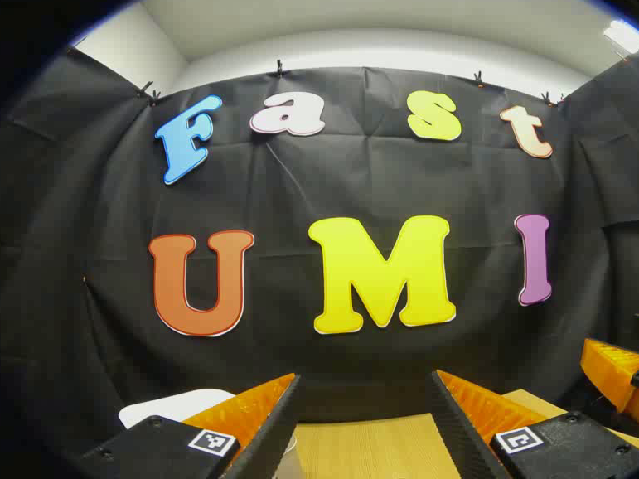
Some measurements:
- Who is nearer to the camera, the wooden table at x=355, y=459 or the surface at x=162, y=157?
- The wooden table at x=355, y=459
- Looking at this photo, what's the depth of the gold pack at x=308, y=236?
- Not found
